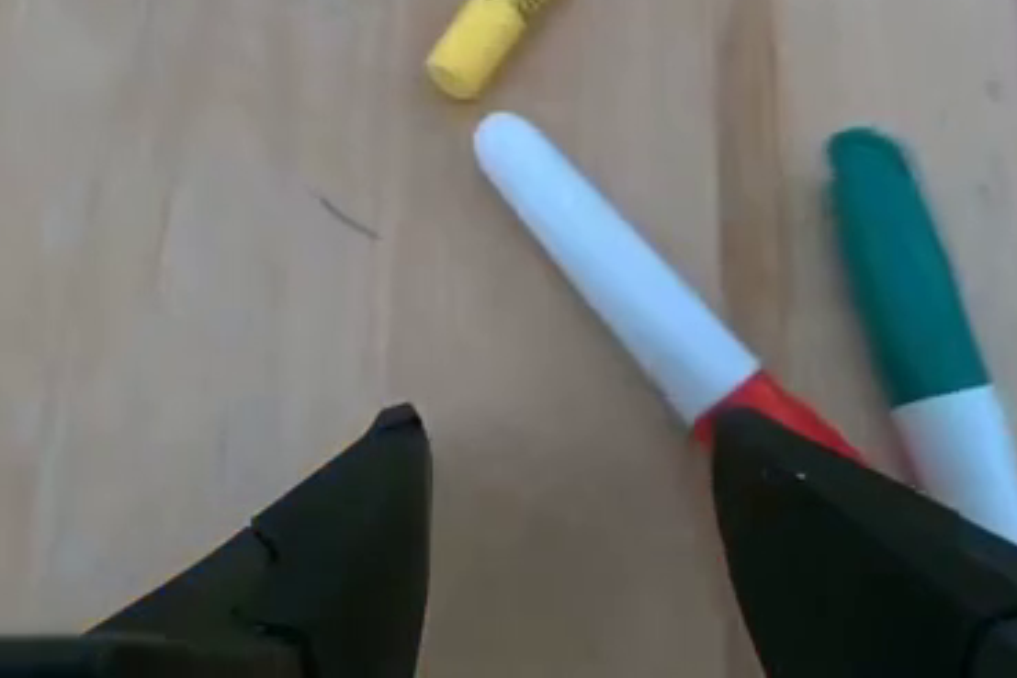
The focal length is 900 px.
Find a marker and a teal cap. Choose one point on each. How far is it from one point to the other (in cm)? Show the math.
Marker: at (949, 414), depth ≈ 11.4 cm
Teal cap: at (894, 252), depth ≈ 12.0 cm
Difference in the image plane ≈ 2.2 cm
Depth difference = 12.0 − 11.4 = 0.6 cm
Distance = √(difference in the image plane² + depth difference²) = √(2.2² + 0.6²) = 2.3 cm
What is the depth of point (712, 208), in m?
0.130
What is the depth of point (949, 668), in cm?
6.0
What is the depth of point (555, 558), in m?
0.116
